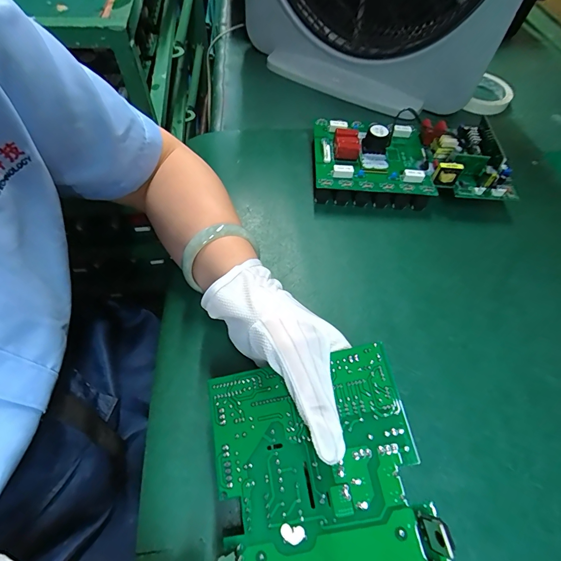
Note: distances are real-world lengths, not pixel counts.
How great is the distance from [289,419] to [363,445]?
0.160 ft

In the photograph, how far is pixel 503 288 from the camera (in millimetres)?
349

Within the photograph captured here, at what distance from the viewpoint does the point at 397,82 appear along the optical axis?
0.49 m

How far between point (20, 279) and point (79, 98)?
14.2cm

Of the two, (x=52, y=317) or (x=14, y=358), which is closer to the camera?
(x=14, y=358)

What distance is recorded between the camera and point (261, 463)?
0.719 feet

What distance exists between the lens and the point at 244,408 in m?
0.23

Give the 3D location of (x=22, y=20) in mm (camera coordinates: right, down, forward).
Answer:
(-171, -172, 225)

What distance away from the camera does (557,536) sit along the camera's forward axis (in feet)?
0.79

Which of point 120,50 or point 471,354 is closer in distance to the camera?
point 471,354

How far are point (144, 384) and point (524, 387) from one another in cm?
37.5

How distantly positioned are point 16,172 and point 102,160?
0.07 m

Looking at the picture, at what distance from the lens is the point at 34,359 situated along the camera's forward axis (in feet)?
0.82

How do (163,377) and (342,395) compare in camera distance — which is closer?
(342,395)

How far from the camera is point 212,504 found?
0.778ft

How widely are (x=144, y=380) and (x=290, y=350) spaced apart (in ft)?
0.78

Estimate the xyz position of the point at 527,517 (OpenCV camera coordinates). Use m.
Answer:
(0.180, 0.173, 0.247)

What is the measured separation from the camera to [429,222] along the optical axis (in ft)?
1.30

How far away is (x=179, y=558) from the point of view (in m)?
0.22

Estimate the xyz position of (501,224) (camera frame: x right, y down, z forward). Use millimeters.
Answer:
(263, -66, 403)

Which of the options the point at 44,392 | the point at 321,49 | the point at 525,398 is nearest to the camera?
the point at 44,392

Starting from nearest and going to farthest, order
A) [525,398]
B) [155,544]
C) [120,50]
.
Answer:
[155,544], [525,398], [120,50]

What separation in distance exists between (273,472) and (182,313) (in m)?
0.16
